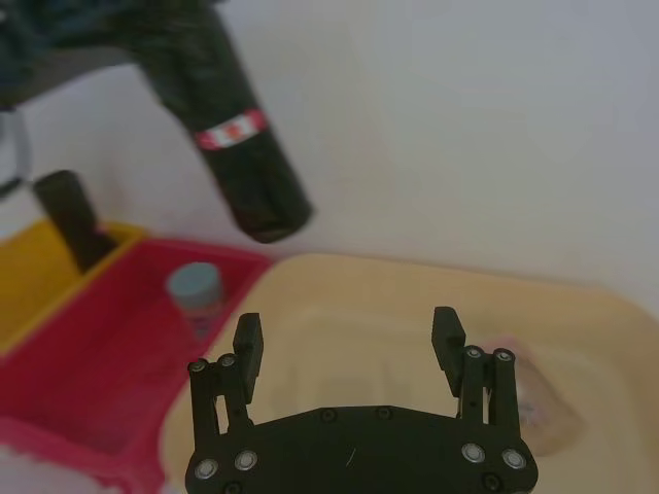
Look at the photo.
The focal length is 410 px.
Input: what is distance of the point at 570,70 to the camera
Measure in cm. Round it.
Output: 28
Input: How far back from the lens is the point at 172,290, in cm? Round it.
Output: 39
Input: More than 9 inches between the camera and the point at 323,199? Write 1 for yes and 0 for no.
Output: 1
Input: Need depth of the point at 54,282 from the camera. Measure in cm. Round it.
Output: 55
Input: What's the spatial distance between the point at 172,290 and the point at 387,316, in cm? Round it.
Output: 22
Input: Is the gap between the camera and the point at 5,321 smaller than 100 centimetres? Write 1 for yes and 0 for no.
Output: 1
